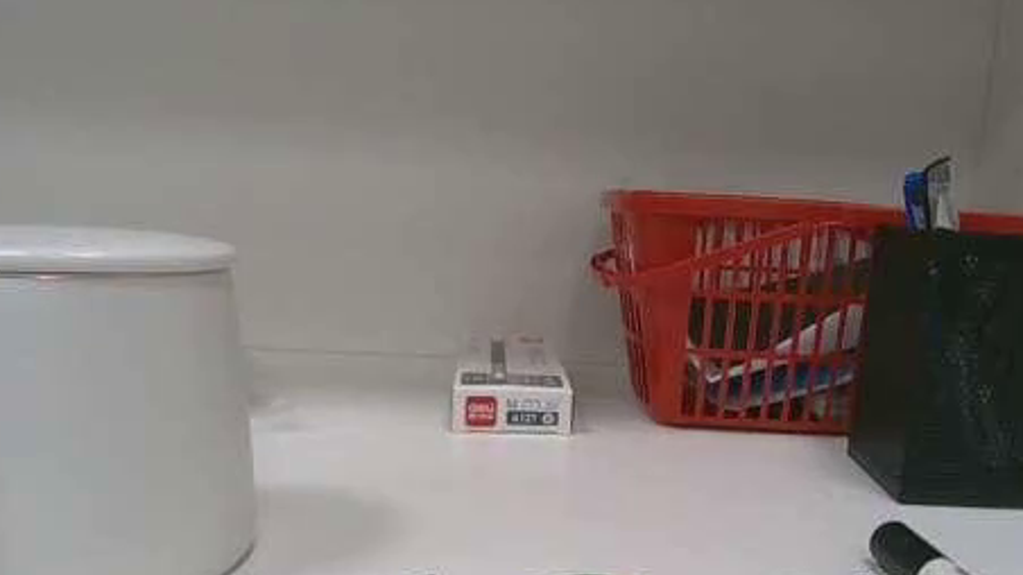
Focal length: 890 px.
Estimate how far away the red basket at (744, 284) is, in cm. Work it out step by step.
Physical size ≈ 11.4 cm
Edge pixels: (736, 426), (750, 198)
Size in the image = √((750 - 736)² + (426 - 198)²) = 228 px
Depth = focal length · physical size / size in the image = 890 · 11.4 / 228 = 44.5 cm
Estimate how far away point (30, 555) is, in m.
0.221
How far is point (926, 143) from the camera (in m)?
0.581
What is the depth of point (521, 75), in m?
0.552
